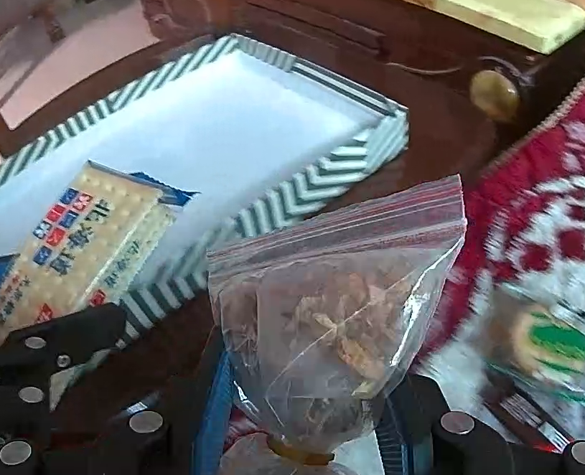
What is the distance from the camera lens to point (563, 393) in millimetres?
179

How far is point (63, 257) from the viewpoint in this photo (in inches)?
6.64

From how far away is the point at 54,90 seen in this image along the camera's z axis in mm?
1392

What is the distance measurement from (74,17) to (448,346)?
7.834ft

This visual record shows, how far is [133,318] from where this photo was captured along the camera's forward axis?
0.232 meters

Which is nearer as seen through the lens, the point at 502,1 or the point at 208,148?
the point at 208,148

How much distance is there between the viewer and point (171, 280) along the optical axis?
0.233m

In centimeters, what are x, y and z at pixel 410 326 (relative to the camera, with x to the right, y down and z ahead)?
(2.7, 2.0, 9.8)

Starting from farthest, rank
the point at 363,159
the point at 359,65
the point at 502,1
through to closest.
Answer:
the point at 502,1
the point at 359,65
the point at 363,159

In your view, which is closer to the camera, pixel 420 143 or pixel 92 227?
pixel 92 227

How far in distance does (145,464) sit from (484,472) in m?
0.058

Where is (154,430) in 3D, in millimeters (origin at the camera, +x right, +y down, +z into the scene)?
(-25, 36, 74)

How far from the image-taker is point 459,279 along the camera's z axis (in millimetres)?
258

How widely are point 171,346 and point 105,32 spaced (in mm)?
1847

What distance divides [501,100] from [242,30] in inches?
13.63

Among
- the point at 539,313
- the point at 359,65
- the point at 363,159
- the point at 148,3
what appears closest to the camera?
the point at 539,313

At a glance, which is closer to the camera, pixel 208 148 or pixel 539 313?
pixel 539 313

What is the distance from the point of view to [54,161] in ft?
1.171

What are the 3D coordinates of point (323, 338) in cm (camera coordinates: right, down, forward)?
(0.7, 2.3, 10.0)

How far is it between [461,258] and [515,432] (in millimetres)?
121

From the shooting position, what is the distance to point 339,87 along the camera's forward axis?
1.089ft

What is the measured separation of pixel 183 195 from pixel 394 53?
1.910 feet

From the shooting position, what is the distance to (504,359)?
202mm
